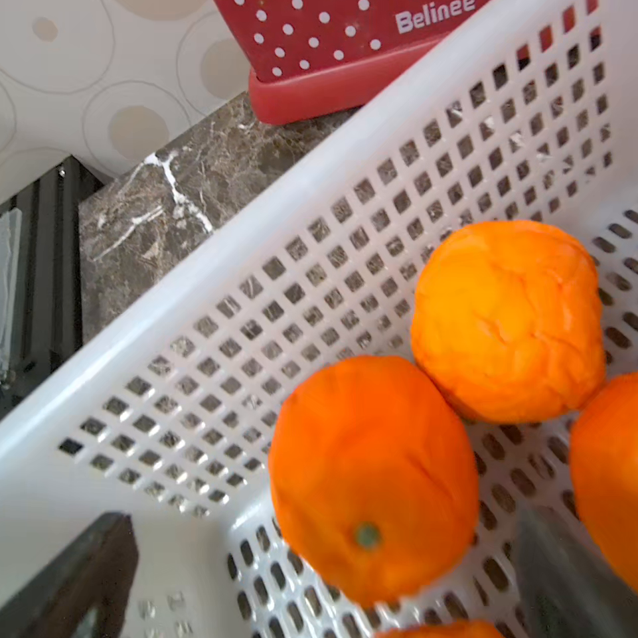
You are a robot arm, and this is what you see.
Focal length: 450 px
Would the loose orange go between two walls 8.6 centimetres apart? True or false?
True.
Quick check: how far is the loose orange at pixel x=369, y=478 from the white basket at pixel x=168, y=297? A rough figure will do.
Approximately 8 centimetres.
